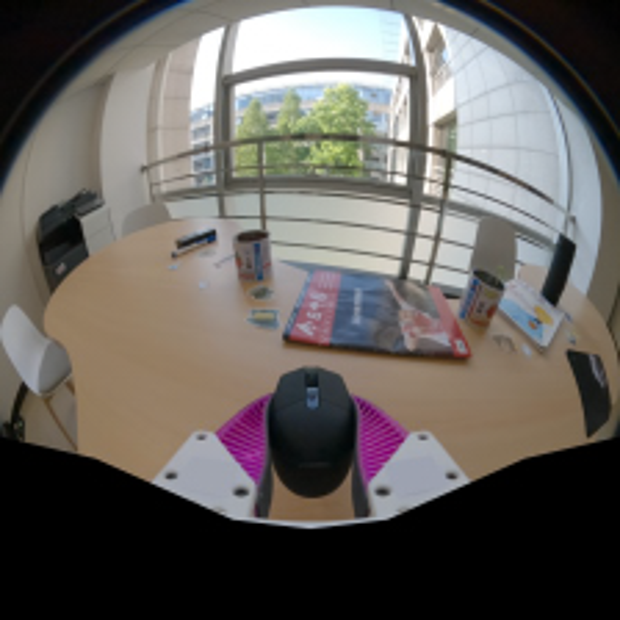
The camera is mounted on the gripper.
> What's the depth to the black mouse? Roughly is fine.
around 11 cm
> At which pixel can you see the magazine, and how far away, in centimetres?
(375, 311), 38 cm
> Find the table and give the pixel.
(139, 347)
